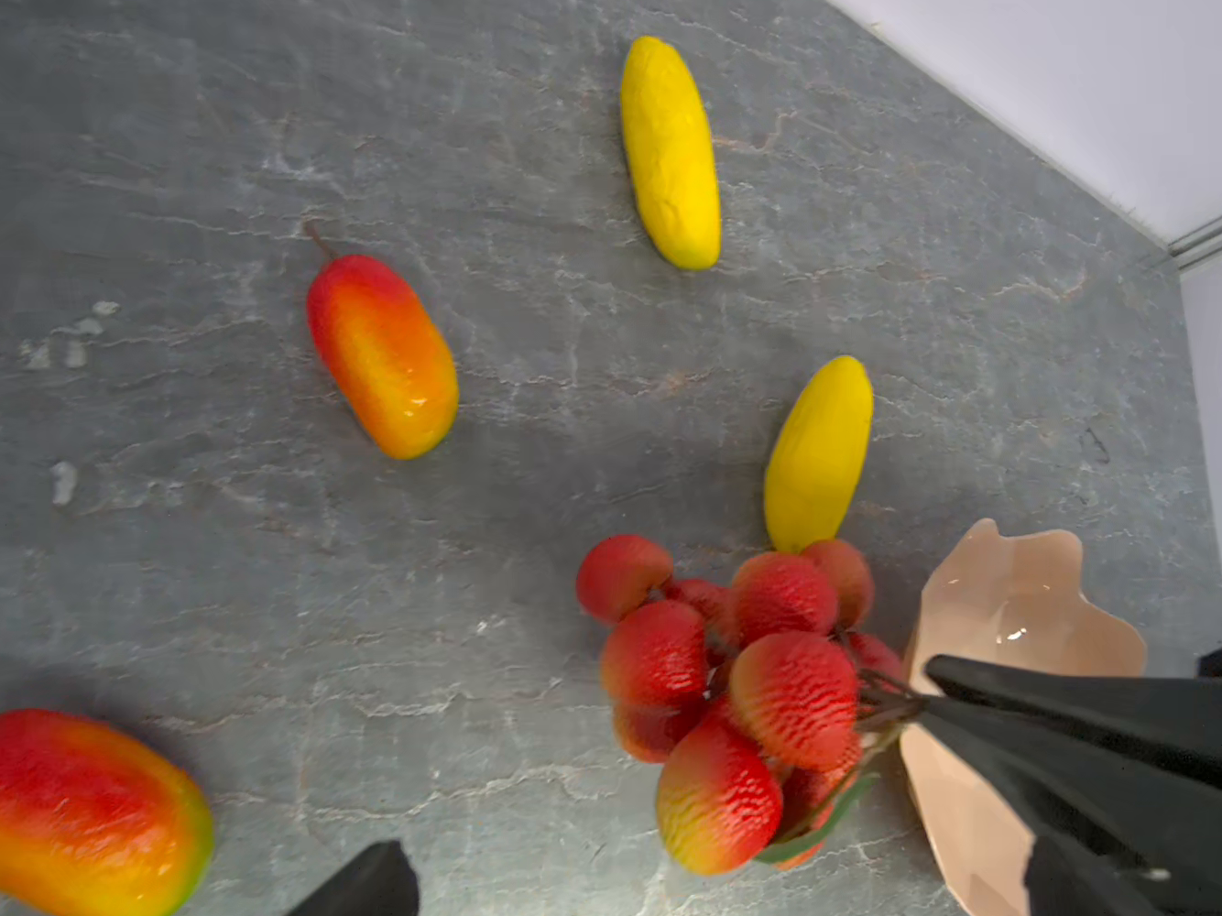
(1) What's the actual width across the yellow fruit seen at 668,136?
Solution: 5.0 centimeters
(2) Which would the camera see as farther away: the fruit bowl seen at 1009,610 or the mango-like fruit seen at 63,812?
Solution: the fruit bowl
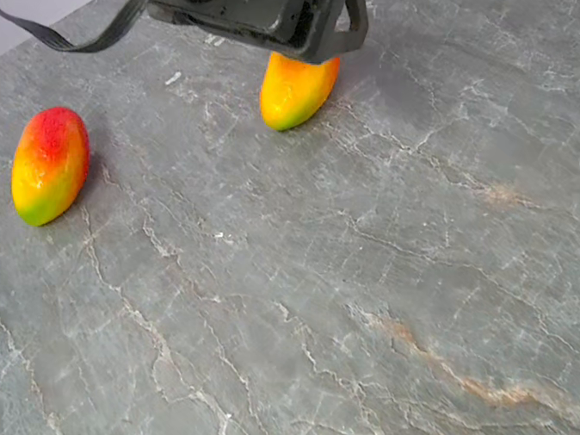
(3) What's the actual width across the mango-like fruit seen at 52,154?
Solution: 4.9 centimeters
